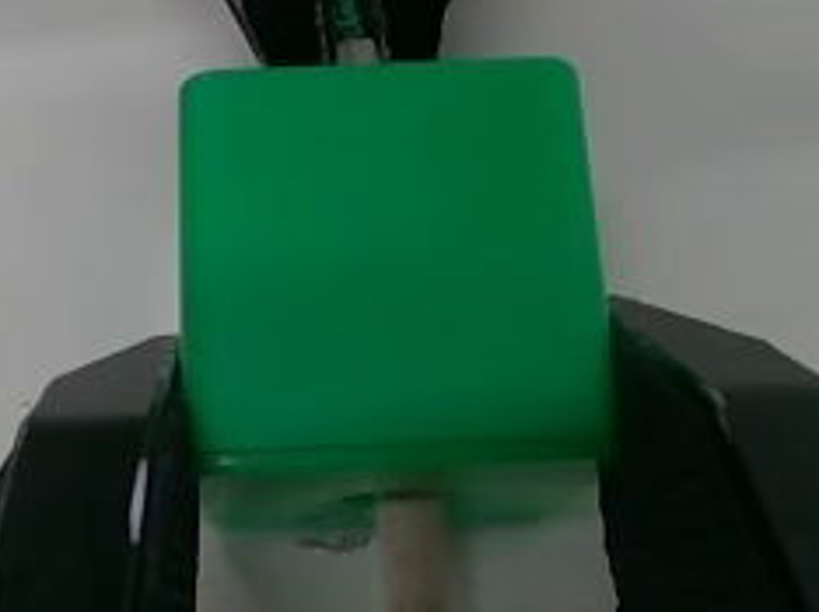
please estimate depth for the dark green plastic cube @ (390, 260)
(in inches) 3 in or so.
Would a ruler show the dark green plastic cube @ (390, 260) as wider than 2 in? no
